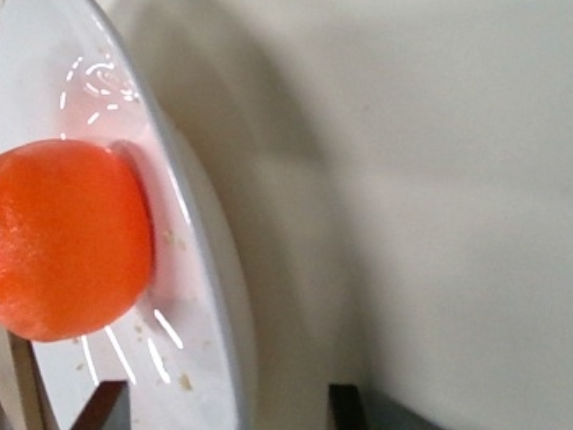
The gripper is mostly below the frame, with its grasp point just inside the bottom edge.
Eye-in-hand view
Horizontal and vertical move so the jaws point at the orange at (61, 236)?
Left: 0.053 m, up: 0.041 m
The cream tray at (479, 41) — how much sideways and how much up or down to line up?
Right: 0.043 m, up: 0.090 m
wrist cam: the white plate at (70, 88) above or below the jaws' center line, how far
Up: 0.088 m
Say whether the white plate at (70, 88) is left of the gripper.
Yes
